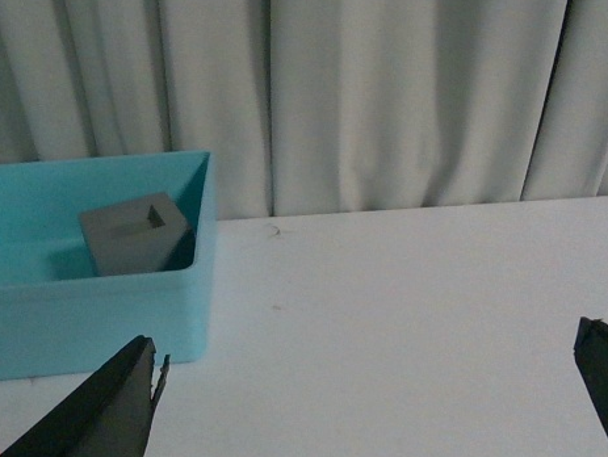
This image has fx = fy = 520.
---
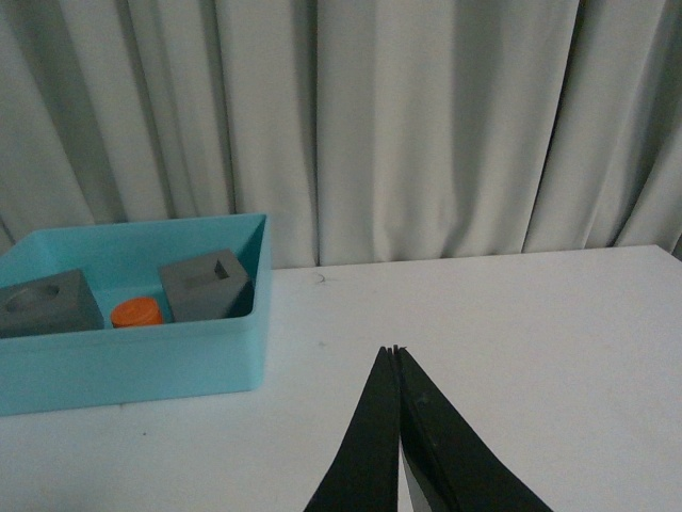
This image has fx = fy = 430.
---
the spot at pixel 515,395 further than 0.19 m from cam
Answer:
yes
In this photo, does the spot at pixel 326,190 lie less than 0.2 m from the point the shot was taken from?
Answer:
no
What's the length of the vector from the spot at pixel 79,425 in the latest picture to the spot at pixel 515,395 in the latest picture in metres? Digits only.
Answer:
0.437
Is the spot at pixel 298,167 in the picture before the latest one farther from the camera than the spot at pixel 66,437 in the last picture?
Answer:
yes
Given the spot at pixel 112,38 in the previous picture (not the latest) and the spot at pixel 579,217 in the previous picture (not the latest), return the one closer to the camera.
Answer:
spot at pixel 112,38 in the previous picture (not the latest)
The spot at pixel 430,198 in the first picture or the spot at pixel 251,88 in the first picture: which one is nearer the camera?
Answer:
spot at pixel 251,88 in the first picture
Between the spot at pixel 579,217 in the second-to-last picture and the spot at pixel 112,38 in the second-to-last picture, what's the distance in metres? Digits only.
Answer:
0.572
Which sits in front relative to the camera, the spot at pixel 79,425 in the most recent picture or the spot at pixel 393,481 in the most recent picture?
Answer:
spot at pixel 393,481 in the most recent picture
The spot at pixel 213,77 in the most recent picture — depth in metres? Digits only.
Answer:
0.503
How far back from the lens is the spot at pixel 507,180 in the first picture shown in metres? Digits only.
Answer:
0.660
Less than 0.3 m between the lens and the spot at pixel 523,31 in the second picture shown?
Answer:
no
